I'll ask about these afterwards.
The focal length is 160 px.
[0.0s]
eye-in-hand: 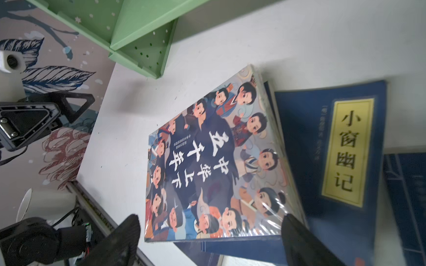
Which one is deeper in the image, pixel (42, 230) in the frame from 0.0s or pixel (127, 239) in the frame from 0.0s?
pixel (42, 230) in the frame from 0.0s
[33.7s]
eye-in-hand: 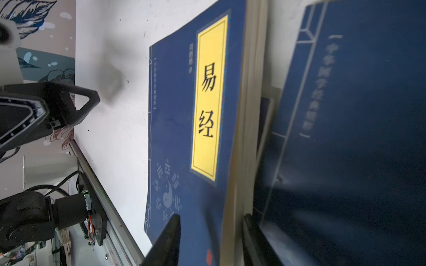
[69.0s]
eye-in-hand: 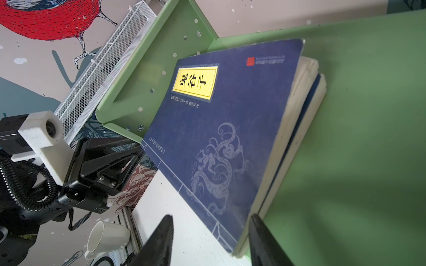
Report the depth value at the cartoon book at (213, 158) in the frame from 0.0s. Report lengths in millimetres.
207 millimetres
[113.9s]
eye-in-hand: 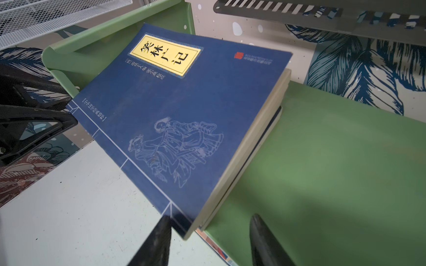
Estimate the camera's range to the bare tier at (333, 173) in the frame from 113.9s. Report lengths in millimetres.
141 millimetres
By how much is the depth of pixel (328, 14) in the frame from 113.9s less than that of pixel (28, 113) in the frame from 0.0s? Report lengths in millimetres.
62 millimetres
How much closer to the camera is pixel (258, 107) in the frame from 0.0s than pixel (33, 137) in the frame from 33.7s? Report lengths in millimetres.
30 millimetres
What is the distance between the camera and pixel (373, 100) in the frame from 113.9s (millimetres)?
339 millimetres
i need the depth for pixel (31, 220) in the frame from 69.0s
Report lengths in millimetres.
238 millimetres
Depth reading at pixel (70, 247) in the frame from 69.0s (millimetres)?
646 millimetres
